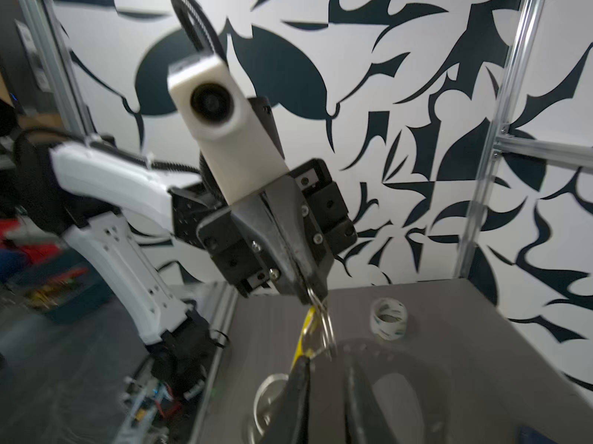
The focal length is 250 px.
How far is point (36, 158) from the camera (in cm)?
29.5
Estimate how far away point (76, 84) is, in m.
0.537
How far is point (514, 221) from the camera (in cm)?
66.2
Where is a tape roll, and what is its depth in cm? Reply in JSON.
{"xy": [388, 319], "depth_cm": 63.4}
